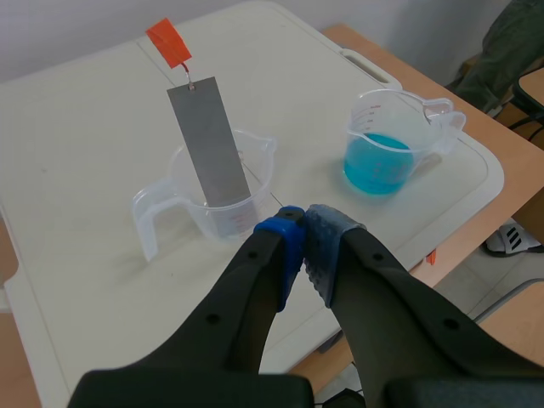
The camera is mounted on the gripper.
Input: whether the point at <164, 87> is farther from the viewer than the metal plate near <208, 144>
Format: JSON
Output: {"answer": true}
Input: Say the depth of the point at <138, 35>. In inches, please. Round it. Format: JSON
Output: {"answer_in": 26}
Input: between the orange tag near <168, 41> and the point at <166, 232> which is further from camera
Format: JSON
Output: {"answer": "point at <166, 232>"}
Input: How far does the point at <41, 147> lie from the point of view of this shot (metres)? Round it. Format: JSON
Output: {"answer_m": 0.42}
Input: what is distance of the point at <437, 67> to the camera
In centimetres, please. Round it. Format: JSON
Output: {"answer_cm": 163}
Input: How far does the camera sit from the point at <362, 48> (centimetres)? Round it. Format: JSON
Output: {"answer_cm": 96}
